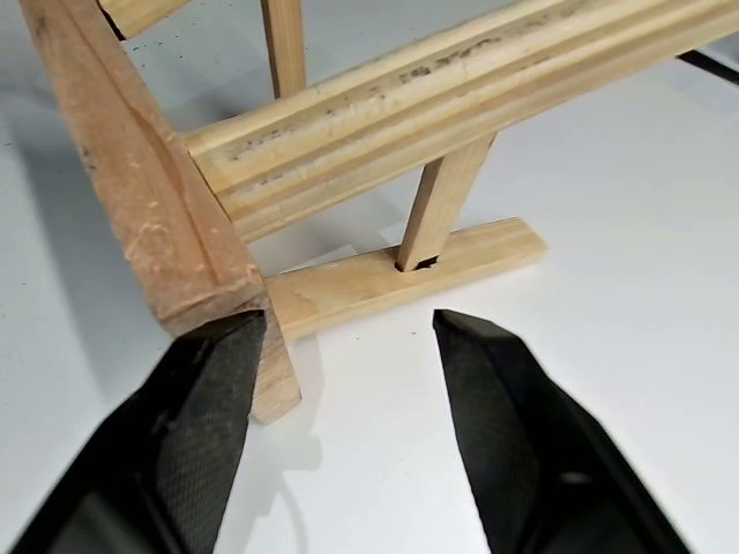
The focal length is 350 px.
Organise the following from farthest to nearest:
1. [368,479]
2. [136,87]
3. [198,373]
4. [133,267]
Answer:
[368,479] > [136,87] > [133,267] > [198,373]

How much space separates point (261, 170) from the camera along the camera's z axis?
11.5cm

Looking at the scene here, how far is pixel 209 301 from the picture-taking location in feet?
0.29

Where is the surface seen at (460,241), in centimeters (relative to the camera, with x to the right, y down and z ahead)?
(6.8, -3.8, 24.3)

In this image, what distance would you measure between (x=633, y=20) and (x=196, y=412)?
172mm

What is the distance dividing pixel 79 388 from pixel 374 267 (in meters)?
0.18

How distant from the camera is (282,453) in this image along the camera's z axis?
0.19 m

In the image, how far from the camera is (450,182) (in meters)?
0.17

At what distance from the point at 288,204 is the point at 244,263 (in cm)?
3.7

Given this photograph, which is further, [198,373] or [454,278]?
[454,278]

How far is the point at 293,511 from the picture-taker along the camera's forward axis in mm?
176

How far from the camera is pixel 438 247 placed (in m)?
0.22

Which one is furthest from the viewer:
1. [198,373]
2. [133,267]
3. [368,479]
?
[368,479]

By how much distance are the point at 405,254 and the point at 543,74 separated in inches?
4.48

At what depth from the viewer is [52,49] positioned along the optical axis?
0.415ft

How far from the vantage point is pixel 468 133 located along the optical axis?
0.12 m

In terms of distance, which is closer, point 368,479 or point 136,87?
point 136,87

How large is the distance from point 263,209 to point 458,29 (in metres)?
0.09

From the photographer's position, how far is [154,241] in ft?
0.31

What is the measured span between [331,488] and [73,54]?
21.6 centimetres

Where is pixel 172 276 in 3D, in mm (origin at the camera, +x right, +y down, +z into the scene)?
(-48, -5, 90)

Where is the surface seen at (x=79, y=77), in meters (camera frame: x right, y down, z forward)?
(-0.098, -0.076, 0.120)
